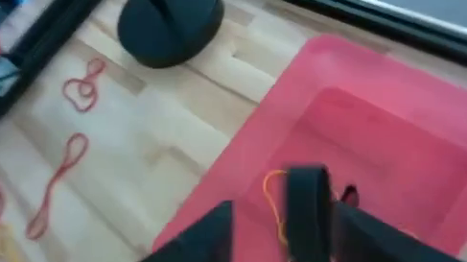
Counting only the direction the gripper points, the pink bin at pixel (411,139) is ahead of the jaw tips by 191 mm.
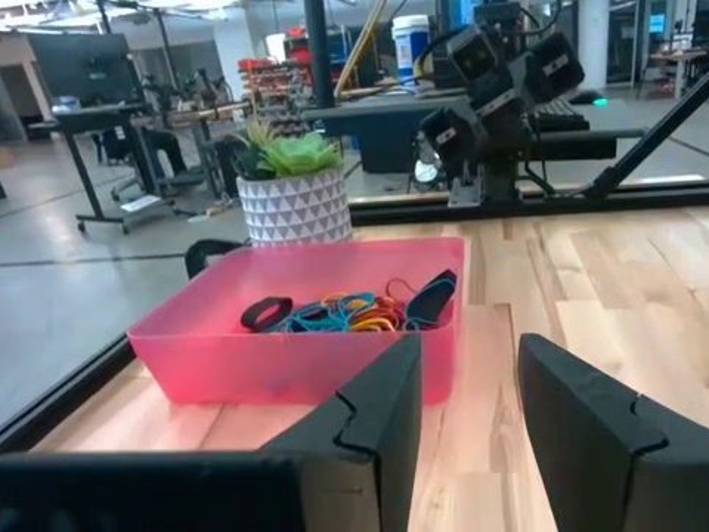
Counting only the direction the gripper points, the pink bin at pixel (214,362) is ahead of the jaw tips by 213 mm.
